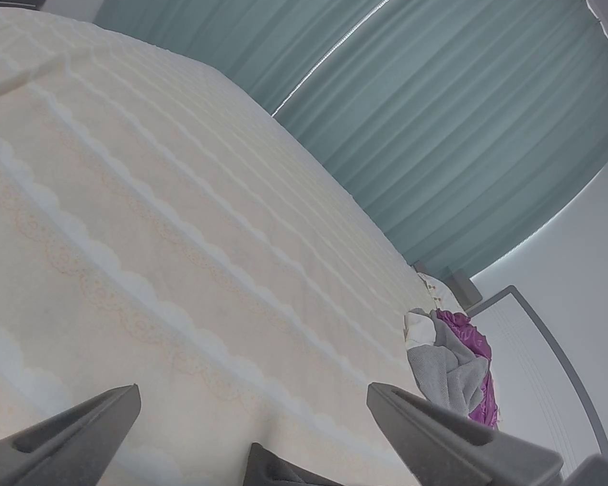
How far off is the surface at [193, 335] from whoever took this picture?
About 13.2 cm.
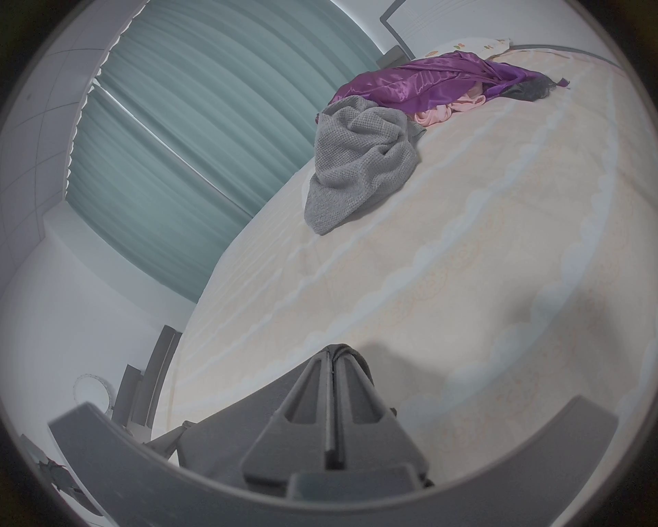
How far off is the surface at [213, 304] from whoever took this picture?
About 51.8 cm.
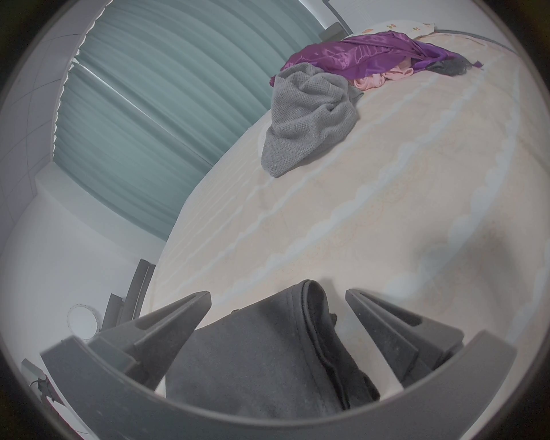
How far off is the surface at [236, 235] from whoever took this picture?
About 23.5 cm.
